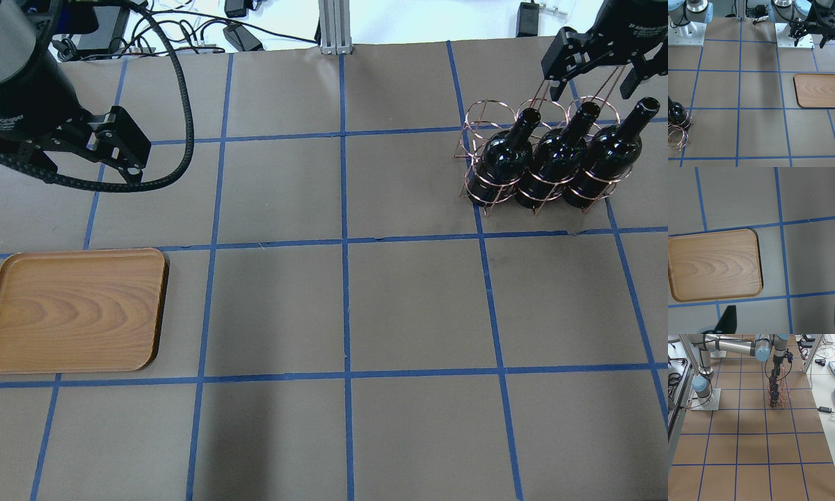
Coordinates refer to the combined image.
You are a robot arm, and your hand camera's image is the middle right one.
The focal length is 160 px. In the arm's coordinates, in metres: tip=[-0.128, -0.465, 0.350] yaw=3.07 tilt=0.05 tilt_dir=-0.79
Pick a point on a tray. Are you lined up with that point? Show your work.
Tray: at (711, 266)
Going straight down, the gripper lands at: (780, 259)
Gap right in the picture ≈ -0.227 m
Gap up in the picture ≈ -0.017 m
Picture right, in the arm's axes = (cos(yaw), sin(yaw)) = (cos(3.07), sin(3.07)) = (-0.997, 0.072)
Picture up, in the arm's axes = (-sin(yaw), cos(yaw)) = (-0.072, -0.997)
Move = gap right · picture right + gap up · picture up = -0.227 · (-0.997, 0.072) + (-0.017) · (-0.072, -0.997) = (0.228, 0.001) m
Target = tip + move = (-0.128, -0.465) + (0.228, 0.001) = (0.100, -0.464) m
Distance to move = √(0.228² + 0.001²) = 0.228 m
Lined up (within 0.02 m)? 0.228 ≥ 0.02, so no
